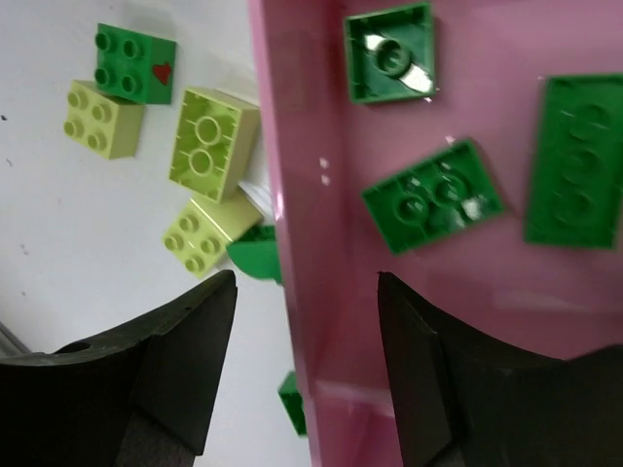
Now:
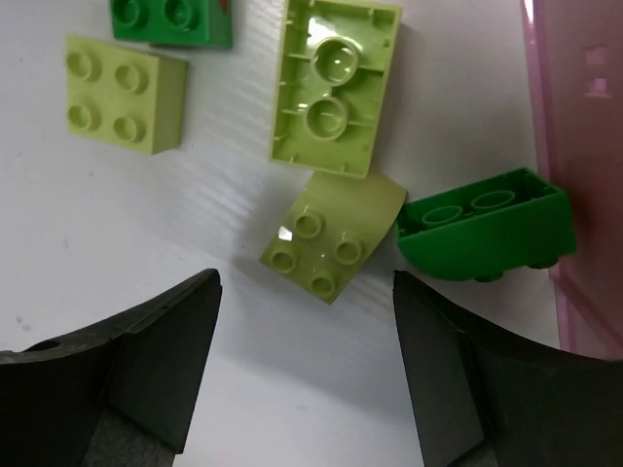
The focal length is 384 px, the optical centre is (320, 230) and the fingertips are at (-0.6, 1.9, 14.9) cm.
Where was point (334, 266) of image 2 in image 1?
[200, 253]
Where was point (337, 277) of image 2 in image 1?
[202, 261]
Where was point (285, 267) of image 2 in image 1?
[172, 247]
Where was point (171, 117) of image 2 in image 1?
[127, 138]
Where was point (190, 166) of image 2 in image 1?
[138, 170]
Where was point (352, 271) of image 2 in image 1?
[212, 259]
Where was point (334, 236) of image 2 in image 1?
[202, 235]
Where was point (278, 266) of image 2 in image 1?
[169, 246]
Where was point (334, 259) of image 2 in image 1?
[200, 249]
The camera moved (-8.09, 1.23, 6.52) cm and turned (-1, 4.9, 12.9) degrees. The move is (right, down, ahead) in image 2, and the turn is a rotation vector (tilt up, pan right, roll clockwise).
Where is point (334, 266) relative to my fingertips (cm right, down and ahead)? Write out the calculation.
Match in image 1: (200, 253)
Lens distortion: small
Corrected for the turn = (200, 253) rotated by (1, -4.9, -12.9) degrees = (171, 278)
Disparity in x = 171 - 334 = -163 px
Pixels from centre = 171 - 320 = -149 px
Depth = (focal length × move right - pixels from centre × move ahead) / disparity = (384 × (-8.09) - (-149) × 6.52) / (-163) = (-3106.56 - (-971.48)) / (-163) = -2135.08 / (-163) = 13.1 cm
Right of the camera = (x - centre x) × depth / focal length = (334 - 320) × 13.1 / 384 = 0.5 cm
Down from the camera = (y - centre y) × depth / focal length = (266 - 230) × 13.1 / 384 = 1.2 cm
From the fingertips = (right, down, depth) - fingertips = (0.5, 1.2, 13.1) - (-0.6, 1.9, 14.9) = (1.1, -0.7, -1.8) cm
Between the fingers? no
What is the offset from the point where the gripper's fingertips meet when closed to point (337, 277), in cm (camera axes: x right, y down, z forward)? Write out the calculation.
Match in image 1: (202, 261)
Lens distortion: small
Corrected for the turn = (202, 261) rotated by (1, -4.9, -12.9) degrees = (175, 285)
Disparity in x = 175 - 337 = -162 px
Pixels from centre = 175 - 320 = -145 px
Depth = (focal length × move right - pixels from centre × move ahead) / disparity = (384 × (-8.09) - (-145) × 6.52) / (-162) = (-3106.56 - (-945.4)) / (-162) = -2161.16 / (-162) = 13.3 cm
Right of the camera = (x - centre x) × depth / focal length = (337 - 320) × 13.3 / 384 = 0.6 cm
Down from the camera = (y - centre y) × depth / focal length = (277 - 230) × 13.3 / 384 = 1.6 cm
From the fingertips = (right, down, depth) - fingertips = (0.6, 1.6, 13.3) - (-0.6, 1.9, 14.9) = (1.2, -0.3, -1.6) cm
Between the fingers? maybe
